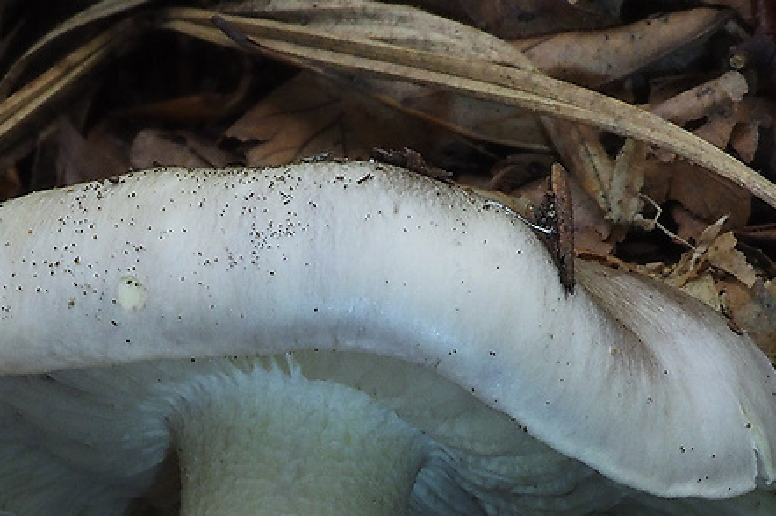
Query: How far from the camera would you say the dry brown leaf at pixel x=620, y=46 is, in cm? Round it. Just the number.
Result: 22
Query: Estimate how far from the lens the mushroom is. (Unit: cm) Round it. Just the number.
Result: 18
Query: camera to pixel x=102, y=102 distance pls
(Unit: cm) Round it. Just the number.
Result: 25
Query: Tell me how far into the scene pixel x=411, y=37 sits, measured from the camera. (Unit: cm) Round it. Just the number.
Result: 22
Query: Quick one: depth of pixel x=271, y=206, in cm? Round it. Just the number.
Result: 15
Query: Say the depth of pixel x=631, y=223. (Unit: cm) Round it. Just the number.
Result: 22
